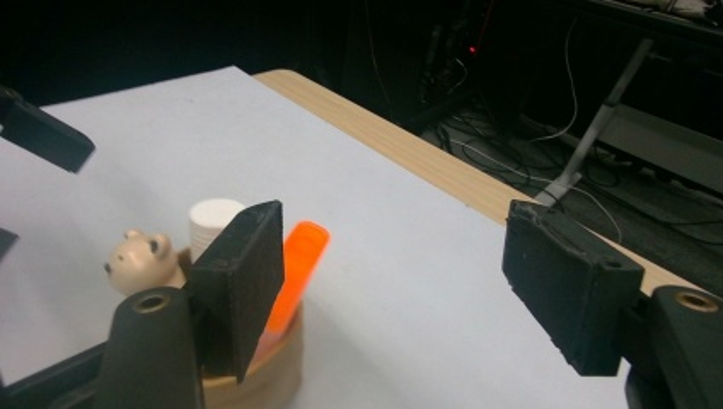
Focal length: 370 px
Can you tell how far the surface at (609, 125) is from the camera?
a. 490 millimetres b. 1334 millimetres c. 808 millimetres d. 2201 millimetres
b.
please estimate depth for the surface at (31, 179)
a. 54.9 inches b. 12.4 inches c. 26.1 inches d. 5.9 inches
b.
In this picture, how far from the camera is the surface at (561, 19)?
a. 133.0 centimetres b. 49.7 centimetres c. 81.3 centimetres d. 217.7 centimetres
a.
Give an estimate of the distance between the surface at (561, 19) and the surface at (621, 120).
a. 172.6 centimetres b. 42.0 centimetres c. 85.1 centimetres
b.
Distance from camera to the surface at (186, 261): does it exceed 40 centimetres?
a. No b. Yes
a.
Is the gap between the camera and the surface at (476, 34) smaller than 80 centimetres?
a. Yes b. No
b.
